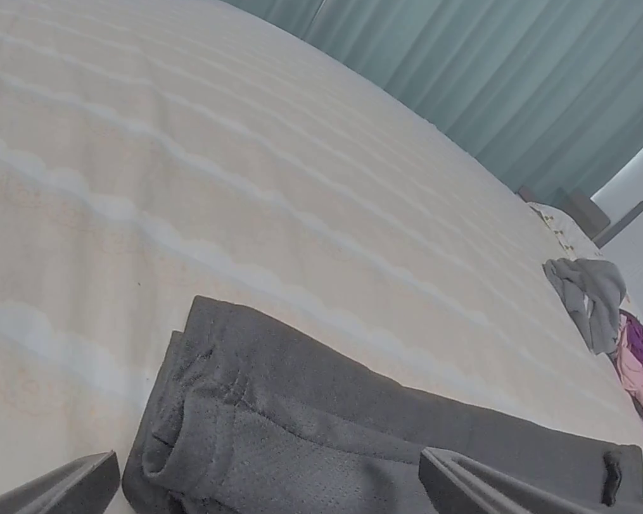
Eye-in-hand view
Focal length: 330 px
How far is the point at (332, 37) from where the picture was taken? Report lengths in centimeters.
133.1 cm
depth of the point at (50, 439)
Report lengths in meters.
0.069 m
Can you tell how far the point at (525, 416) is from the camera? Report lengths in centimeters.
23.1 cm
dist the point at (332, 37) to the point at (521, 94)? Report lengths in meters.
0.901 m
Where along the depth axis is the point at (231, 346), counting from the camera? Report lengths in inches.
4.4 in
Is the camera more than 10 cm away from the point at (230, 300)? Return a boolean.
true
